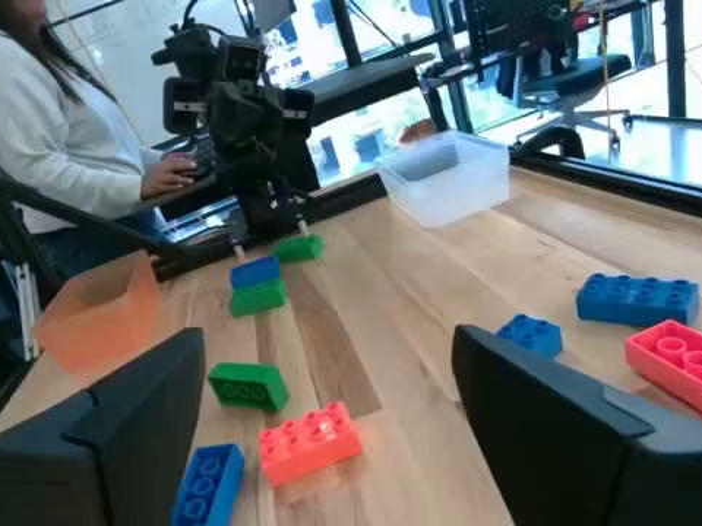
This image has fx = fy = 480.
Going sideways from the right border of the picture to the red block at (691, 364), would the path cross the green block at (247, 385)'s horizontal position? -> no
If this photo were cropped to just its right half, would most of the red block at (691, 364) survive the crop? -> yes
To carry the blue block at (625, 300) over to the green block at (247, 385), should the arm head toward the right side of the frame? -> no
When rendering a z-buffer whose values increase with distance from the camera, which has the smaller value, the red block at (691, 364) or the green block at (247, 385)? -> the red block
